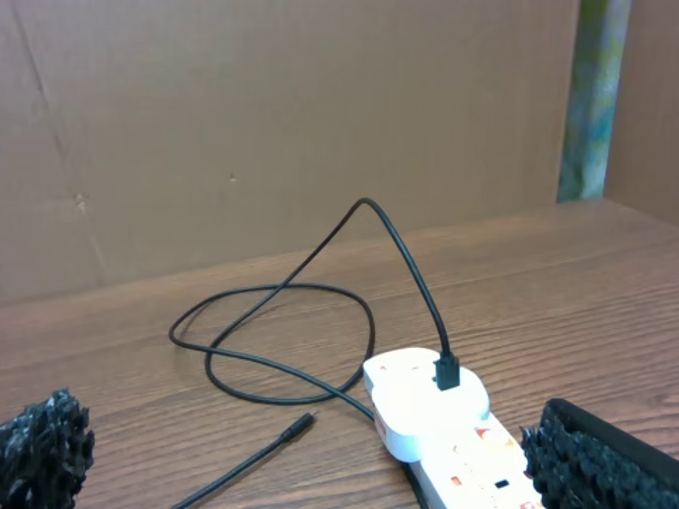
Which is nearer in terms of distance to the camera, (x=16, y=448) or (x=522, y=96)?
(x=16, y=448)

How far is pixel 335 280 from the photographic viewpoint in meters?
0.542

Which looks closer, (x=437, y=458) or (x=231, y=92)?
(x=437, y=458)

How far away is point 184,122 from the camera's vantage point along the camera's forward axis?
0.545 meters

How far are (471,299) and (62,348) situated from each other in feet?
1.407

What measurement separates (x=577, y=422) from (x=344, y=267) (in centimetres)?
48.4

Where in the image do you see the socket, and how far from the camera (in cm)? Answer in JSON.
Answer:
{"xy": [470, 460], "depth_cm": 26.9}

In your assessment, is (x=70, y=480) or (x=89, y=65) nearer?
(x=70, y=480)

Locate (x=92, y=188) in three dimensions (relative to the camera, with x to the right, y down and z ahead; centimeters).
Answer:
(-30.5, -8.1, 55.0)

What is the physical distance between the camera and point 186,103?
53.8cm

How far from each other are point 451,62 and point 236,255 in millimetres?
374

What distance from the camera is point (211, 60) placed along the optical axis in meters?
0.526

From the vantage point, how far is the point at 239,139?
56.6cm

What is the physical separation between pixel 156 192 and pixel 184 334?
0.663ft

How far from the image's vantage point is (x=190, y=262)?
61.0 cm

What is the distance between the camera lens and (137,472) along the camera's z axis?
315 millimetres

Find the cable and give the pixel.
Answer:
(289, 287)

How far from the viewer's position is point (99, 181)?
549 millimetres

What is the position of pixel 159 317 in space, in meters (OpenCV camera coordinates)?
(-0.202, 0.071, 0.504)
